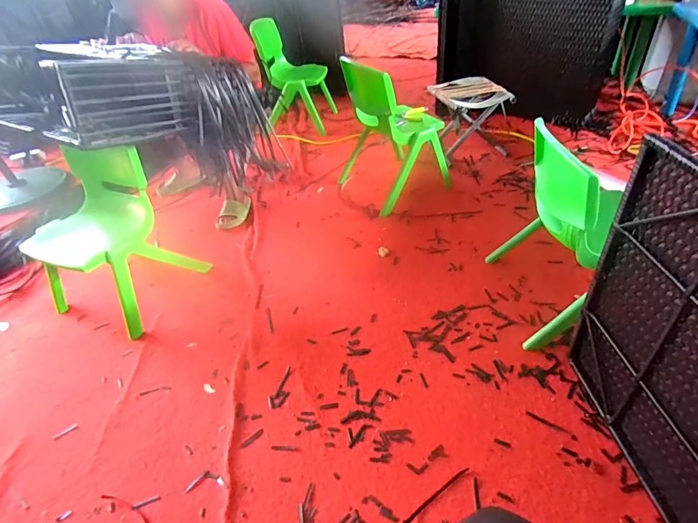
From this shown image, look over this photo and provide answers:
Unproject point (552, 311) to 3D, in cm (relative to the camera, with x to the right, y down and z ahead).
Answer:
(59.7, 14.5, 114.1)

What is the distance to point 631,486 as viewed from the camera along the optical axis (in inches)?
31.04

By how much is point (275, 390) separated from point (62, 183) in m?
1.916

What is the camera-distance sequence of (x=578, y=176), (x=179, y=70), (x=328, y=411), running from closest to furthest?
1. (x=578, y=176)
2. (x=328, y=411)
3. (x=179, y=70)

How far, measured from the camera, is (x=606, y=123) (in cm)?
198.9

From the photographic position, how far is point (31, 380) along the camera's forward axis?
123.4 centimetres

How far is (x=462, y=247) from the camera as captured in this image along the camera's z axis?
1.432m

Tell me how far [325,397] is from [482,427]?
39.2 cm

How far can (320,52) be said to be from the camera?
2591 mm

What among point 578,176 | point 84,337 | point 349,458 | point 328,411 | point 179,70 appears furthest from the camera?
point 84,337

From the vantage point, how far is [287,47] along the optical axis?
99.68 inches

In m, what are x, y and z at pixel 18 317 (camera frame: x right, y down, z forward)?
(-1.089, 0.186, 1.433)

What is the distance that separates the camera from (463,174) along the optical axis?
179.3 centimetres

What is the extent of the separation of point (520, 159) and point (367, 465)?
1512mm

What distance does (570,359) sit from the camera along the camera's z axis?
1016 mm

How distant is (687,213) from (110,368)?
1.417 m

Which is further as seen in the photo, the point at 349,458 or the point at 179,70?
the point at 179,70

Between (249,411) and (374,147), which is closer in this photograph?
(249,411)

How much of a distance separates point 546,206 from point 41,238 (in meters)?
1.424

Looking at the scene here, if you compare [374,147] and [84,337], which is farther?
[374,147]

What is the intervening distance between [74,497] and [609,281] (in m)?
1.254

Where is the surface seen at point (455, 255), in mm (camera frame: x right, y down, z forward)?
(379, -22, 1408)

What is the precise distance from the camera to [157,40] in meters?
1.533
